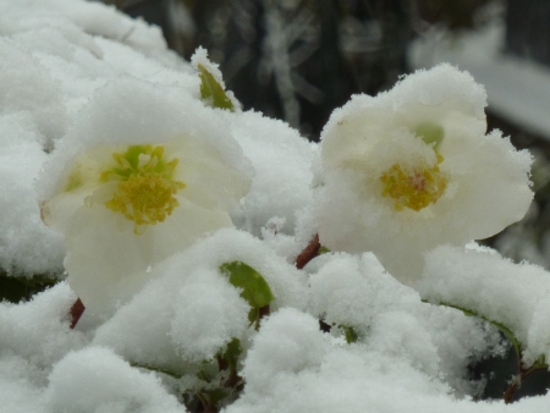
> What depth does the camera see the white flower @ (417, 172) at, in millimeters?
387 millimeters
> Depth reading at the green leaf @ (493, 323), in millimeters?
369 millimeters
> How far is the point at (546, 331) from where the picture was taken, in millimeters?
358 millimeters
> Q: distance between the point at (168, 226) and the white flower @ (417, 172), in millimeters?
81 millimeters
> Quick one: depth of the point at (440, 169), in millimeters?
402 millimeters
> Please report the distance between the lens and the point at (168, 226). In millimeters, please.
378 millimeters
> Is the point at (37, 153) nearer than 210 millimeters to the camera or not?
no
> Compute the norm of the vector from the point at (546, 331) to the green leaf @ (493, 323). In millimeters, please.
18 millimeters
